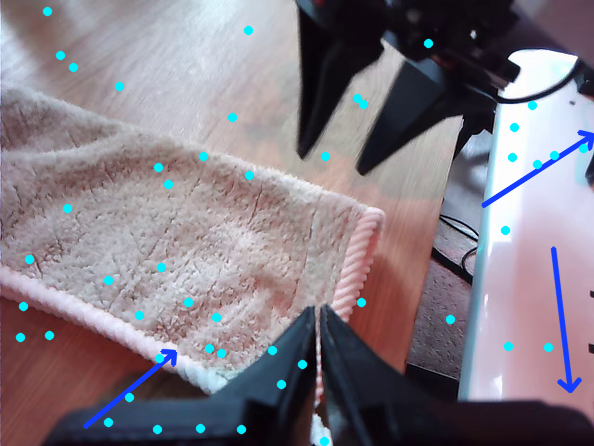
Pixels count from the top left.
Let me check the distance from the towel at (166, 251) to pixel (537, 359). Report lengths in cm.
They're about 21.2 centimetres apart.
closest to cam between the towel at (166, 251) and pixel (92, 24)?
The towel at (166, 251) is nearer the lens.
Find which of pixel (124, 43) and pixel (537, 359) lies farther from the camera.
Looks like pixel (124, 43).
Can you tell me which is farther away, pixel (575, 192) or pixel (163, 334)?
My answer is pixel (575, 192).
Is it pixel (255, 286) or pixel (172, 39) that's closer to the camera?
Pixel (255, 286), I think.
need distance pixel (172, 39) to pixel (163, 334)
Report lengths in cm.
Approximately 28.2 centimetres.
